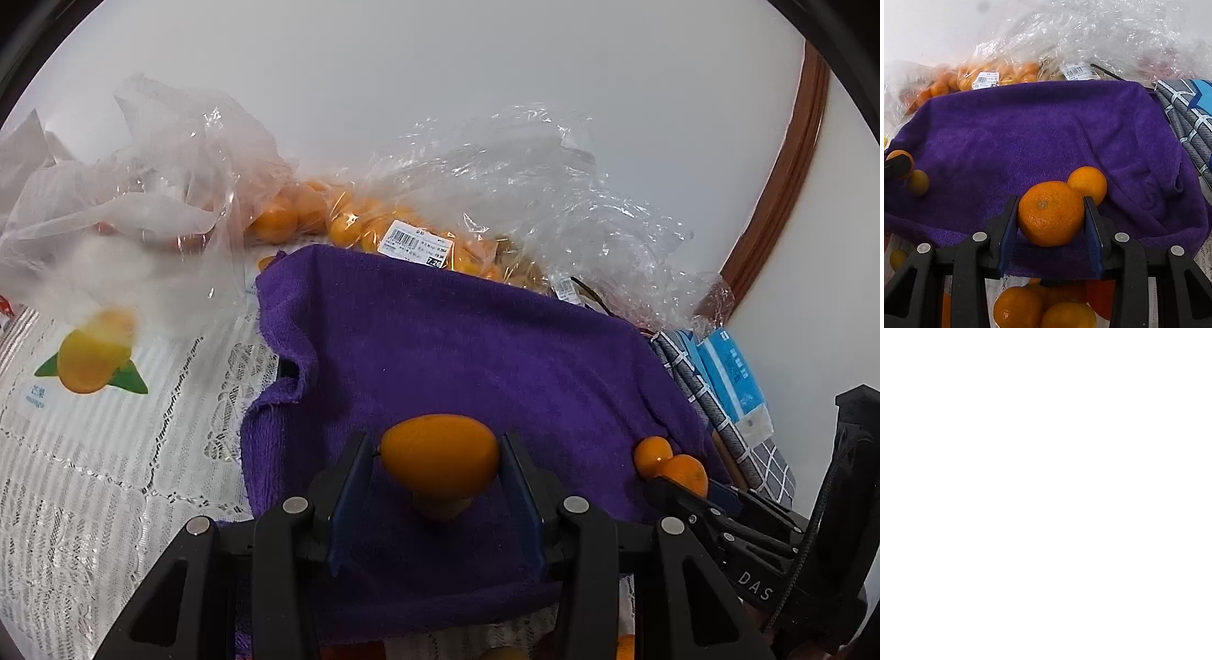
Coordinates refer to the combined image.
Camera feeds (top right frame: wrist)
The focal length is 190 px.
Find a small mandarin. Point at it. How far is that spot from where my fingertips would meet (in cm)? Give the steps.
Where the fingertips would meet: at (1052, 205), depth ≈ 12.9 cm
Small mandarin: at (1087, 180), depth ≈ 13.6 cm
Ahead = object depth − fingertip depth = 13.6 − 12.9 = 0.7 cm
Right of the fingertips ≈ 2.5 cm
Down from the fingertips ≈ -1.6 cm
Distance = √(ahead² + right² + down²) = √(0.7² + 2.5² + (-1.6)²) = 3.0 cm
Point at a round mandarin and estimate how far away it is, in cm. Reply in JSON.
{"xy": [1051, 218], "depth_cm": 9.3}
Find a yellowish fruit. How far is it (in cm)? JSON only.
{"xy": [918, 182], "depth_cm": 15.8}
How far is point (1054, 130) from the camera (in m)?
0.217
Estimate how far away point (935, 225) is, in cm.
14.5
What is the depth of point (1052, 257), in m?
0.102
